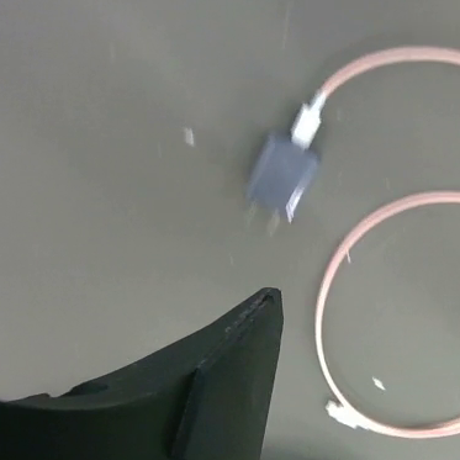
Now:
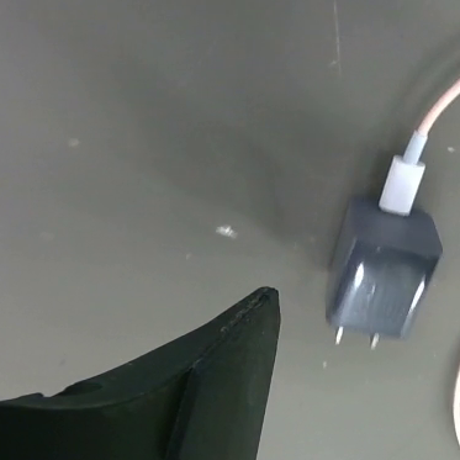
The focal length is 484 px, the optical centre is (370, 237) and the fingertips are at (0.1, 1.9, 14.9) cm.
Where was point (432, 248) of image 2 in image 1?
[318, 174]
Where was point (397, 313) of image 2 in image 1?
[288, 199]
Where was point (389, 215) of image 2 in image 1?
[294, 146]
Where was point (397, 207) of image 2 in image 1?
[301, 142]
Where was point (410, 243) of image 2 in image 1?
[304, 168]
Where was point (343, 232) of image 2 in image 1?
[262, 152]
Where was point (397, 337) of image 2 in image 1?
[286, 215]
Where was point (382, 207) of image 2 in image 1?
[292, 138]
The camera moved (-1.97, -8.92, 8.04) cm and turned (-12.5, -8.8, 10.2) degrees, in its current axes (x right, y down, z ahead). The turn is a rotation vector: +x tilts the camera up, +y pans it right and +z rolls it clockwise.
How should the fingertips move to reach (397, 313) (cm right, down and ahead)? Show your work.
Match in image 1: (288, 199)
Lens distortion: small
With the camera's turn undone = (288, 199) rotated by (12.5, 8.8, -10.2) degrees = (346, 100)
Disparity in y = 100 - 313 = -213 px
Pixels from centre = 100 - 237 = -137 px
Depth = (focal length * move down - pixels from centre * move ahead) / disparity = (484 * (-8.92) - (-137) * 8.04) / (-213) = (-4317.28 - (-1101.48)) / (-213) = -3215.8 / (-213) = 15.1 cm
Right of the camera = (x - centre x) * depth / focal length = (397 - 370) * 15.1 / 484 = 0.8 cm
Down from the camera = (y - centre y) * depth / focal length = (313 - 237) * 15.1 / 484 = 2.4 cm
Offset = (right, down, depth) - fingertips = (0.8, 2.4, 15.1) - (0.1, 1.9, 14.9) = (0.7, 0.5, 0.2) cm
Between the fingers? yes
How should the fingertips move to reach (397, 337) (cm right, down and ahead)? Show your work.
Match in image 1: (286, 215)
Lens distortion: small
With the camera's turn undone = (286, 215) rotated by (12.5, 8.8, -10.2) degrees = (348, 117)
Disparity in y = 117 - 337 = -220 px
Pixels from centre = 117 - 237 = -120 px
Depth = (focal length * move down - pixels from centre * move ahead) / disparity = (484 * (-8.92) - (-120) * 8.04) / (-220) = (-4317.28 - (-964.8)) / (-220) = -3352.48 / (-220) = 15.2 cm
Right of the camera = (x - centre x) * depth / focal length = (397 - 370) * 15.2 / 484 = 0.8 cm
Down from the camera = (y - centre y) * depth / focal length = (337 - 237) * 15.2 / 484 = 3.1 cm
Offset = (right, down, depth) - fingertips = (0.8, 3.1, 15.2) - (0.1, 1.9, 14.9) = (0.7, 1.2, 0.3) cm
Between the fingers? maybe
